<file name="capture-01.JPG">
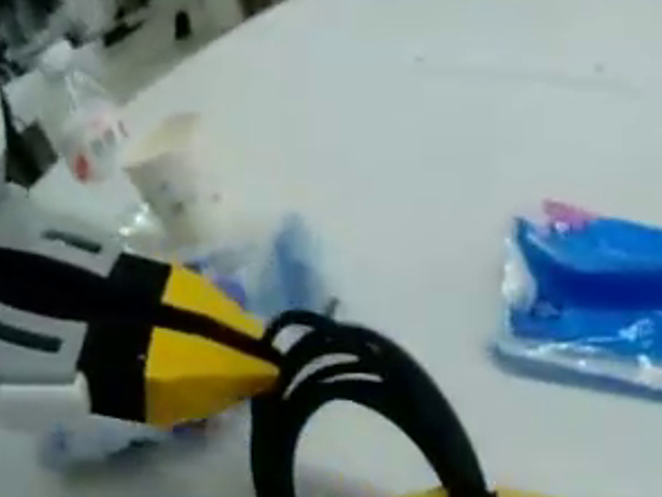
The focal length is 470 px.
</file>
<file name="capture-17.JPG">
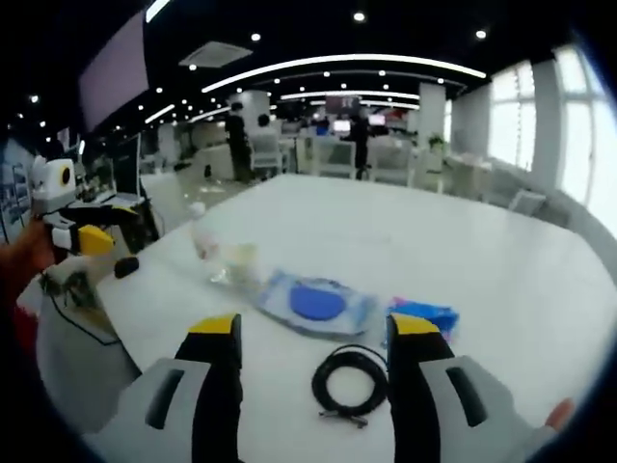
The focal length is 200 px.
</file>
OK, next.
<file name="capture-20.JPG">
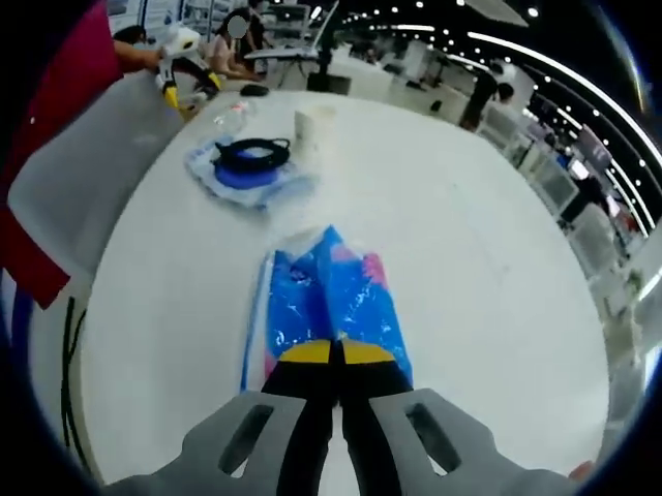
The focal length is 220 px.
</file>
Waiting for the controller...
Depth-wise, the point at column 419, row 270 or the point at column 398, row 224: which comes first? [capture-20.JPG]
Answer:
point at column 419, row 270
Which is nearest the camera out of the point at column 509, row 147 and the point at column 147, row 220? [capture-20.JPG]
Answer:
point at column 147, row 220
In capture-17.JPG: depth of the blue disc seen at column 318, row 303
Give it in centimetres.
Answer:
35.6
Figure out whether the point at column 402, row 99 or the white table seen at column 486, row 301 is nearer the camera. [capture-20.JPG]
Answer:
white table seen at column 486, row 301
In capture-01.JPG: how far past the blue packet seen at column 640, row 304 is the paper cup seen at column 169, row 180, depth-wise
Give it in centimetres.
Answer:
13.3
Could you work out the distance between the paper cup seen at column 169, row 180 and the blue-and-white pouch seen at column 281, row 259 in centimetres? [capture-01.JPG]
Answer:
11.0
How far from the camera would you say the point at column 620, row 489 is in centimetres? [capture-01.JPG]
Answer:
14.4
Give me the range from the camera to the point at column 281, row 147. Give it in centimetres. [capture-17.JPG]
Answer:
279.0
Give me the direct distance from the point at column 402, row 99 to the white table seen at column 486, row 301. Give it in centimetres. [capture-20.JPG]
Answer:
479.4
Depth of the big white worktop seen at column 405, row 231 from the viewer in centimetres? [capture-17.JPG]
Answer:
59.4
